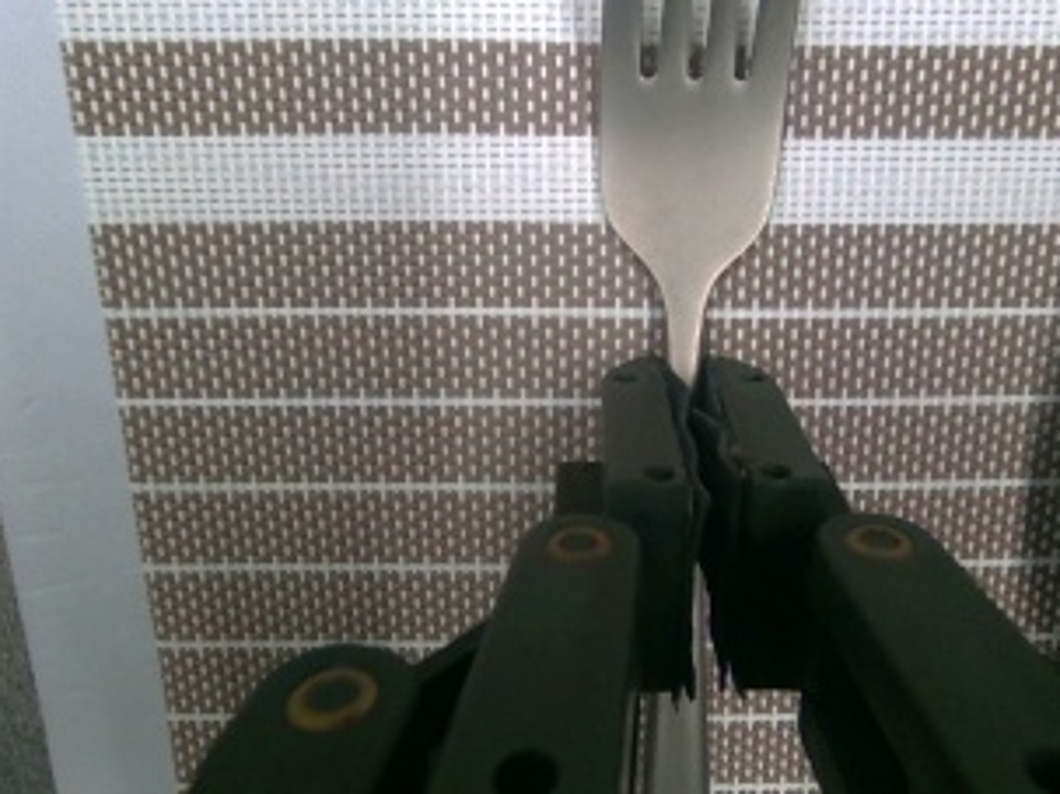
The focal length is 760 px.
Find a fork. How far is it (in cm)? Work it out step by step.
Location: (690, 117)
Opposite edges: (598, 158), (776, 172)
Size in the image = √((776 − 598)² + (172 − 158)²) = 179 px
Actual size ≈ 2.3 cm
Distance = focal length × actual size / size in the image = 760 × 2.3 / 179 = 9.8 cm
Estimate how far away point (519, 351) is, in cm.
10.7
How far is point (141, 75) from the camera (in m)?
0.097
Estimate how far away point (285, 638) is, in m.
0.118
